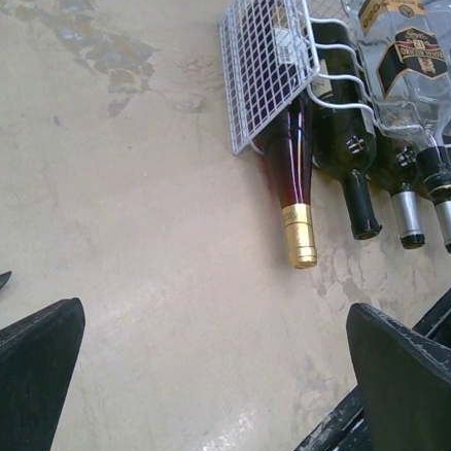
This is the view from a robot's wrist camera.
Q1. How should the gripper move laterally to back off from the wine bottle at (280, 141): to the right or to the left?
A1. Left.

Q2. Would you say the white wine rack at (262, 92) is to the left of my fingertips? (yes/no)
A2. No.

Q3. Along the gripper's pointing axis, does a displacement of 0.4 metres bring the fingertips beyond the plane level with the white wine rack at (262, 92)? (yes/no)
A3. Yes.

